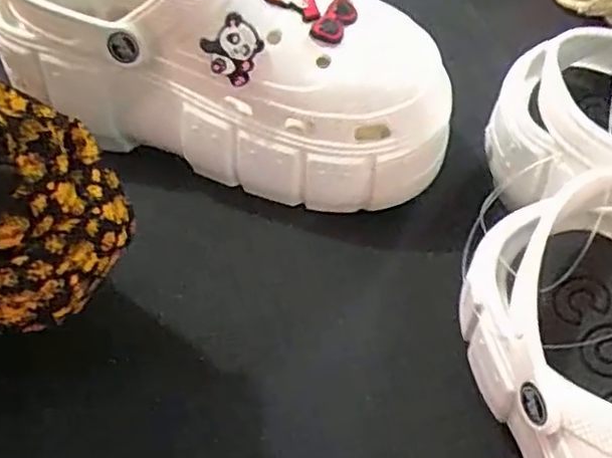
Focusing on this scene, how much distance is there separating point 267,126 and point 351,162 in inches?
1.82

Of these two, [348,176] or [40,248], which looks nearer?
[40,248]

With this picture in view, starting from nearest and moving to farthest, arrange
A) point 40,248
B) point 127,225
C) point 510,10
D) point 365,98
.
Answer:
point 40,248 → point 127,225 → point 365,98 → point 510,10

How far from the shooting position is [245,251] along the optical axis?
375mm

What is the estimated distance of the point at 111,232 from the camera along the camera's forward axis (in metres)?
0.254

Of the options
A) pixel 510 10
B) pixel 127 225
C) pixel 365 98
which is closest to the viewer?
pixel 127 225

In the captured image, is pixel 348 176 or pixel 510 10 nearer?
pixel 348 176

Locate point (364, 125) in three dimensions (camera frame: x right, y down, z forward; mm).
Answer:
(28, -51, 324)

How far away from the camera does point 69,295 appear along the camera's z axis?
0.792ft

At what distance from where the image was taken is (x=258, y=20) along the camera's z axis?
31.9cm

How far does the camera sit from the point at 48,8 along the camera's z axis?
34.0 cm

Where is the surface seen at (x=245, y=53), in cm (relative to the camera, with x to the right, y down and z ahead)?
(-2.8, -8.3, 31.8)

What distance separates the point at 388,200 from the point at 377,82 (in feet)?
0.219

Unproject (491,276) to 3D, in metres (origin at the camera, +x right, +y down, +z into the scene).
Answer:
(0.078, 0.020, 0.277)

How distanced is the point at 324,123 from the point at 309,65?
28mm

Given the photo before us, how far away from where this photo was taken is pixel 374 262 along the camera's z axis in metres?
0.364

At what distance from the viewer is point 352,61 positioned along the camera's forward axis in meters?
0.321

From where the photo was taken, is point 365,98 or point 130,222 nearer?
point 130,222

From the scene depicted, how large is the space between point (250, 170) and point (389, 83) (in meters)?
0.093

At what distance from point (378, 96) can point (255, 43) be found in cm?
6.3

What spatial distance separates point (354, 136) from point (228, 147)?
0.071 metres

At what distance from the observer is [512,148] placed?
1.059ft

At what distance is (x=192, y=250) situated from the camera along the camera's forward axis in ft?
1.225
